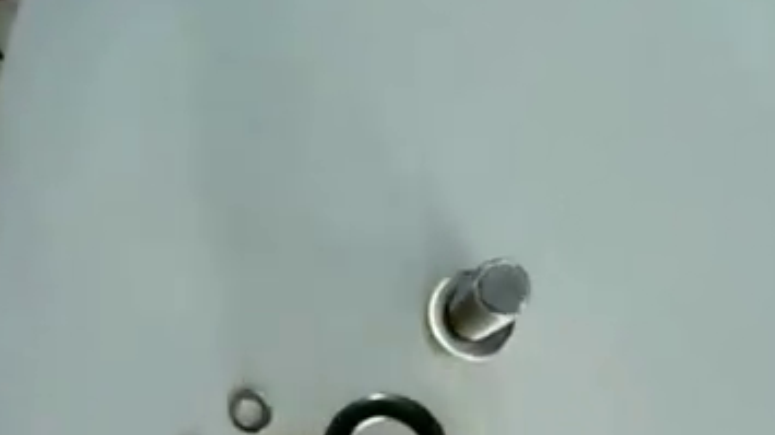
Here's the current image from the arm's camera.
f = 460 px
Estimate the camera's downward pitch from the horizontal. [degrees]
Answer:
69
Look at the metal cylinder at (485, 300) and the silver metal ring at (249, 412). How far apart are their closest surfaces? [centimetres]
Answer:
8.1
